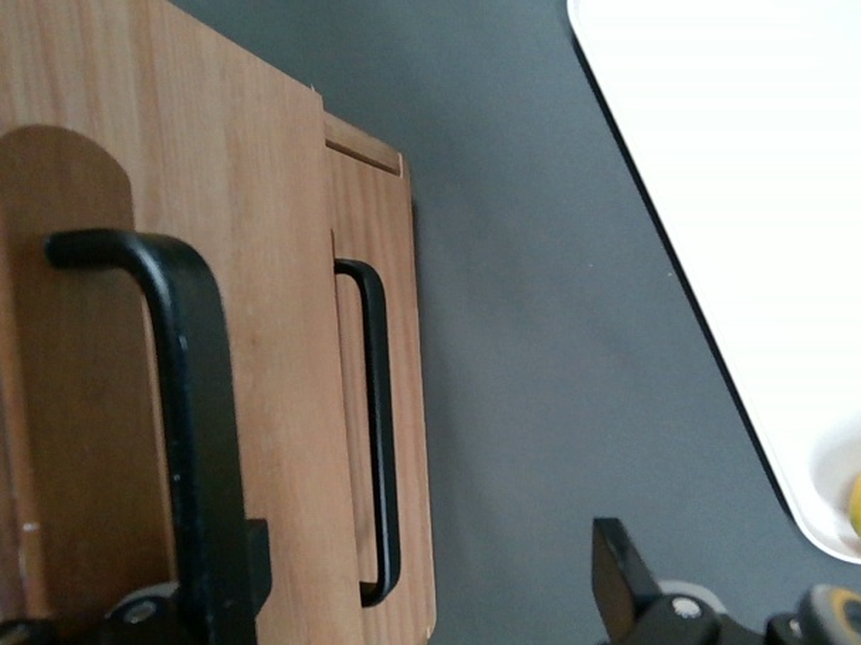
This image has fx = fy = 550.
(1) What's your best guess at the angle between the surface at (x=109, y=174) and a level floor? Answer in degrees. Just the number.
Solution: 87
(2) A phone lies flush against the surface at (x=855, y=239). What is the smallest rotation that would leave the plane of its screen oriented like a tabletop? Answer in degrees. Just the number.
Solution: 1
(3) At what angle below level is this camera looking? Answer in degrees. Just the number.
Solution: 67
